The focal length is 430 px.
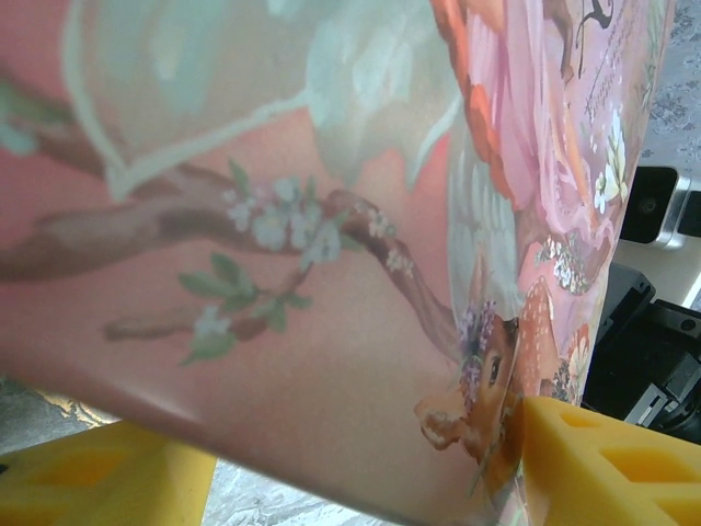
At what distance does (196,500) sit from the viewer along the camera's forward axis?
83 millimetres

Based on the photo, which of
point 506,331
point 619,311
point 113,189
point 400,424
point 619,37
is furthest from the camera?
point 619,311

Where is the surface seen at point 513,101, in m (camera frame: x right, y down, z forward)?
(0.028, -0.029, 0.076)

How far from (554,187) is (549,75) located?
0.94 inches

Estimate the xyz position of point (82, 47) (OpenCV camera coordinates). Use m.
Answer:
(-0.022, -0.018, 0.035)

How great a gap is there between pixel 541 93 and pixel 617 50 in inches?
2.37

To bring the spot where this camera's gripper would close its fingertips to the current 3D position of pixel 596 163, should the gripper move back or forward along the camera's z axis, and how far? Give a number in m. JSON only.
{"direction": "forward", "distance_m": 0.026}

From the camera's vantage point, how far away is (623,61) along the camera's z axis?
0.130m

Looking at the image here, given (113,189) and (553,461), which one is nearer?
(113,189)

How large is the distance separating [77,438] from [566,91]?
0.120m

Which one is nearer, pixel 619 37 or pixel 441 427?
pixel 441 427

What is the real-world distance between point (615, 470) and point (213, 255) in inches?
2.52

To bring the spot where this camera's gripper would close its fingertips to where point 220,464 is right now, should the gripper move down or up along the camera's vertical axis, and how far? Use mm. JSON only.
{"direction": "down", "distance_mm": 28}

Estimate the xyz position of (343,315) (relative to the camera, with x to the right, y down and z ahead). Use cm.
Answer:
(-0.2, 0.6, 5.3)

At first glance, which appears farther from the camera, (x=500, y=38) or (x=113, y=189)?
(x=500, y=38)

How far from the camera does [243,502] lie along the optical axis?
142 mm

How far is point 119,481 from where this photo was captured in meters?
0.060

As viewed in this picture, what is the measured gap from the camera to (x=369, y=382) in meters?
0.056

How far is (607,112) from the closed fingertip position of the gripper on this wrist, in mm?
110

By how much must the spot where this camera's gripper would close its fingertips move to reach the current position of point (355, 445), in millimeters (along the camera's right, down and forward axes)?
(-1, -12, -38)

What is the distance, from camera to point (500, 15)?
2.72 inches

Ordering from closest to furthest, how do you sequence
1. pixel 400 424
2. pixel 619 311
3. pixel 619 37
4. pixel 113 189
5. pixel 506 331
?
1. pixel 113 189
2. pixel 400 424
3. pixel 506 331
4. pixel 619 37
5. pixel 619 311

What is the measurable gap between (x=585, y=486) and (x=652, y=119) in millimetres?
709

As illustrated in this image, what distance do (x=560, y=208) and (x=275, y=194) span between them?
77 mm

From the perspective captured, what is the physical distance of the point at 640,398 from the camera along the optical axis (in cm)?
18.8

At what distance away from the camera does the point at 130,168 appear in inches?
1.49

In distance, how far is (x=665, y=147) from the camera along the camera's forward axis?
0.599 meters
